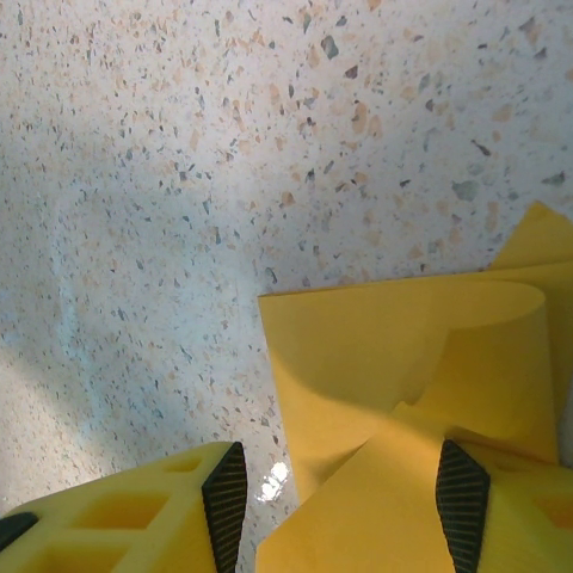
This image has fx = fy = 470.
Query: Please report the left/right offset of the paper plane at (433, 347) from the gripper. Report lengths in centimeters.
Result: Right: 1.6cm
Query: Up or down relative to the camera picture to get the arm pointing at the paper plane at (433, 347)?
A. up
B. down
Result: A
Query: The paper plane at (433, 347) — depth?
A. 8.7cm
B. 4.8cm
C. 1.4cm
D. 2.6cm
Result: A
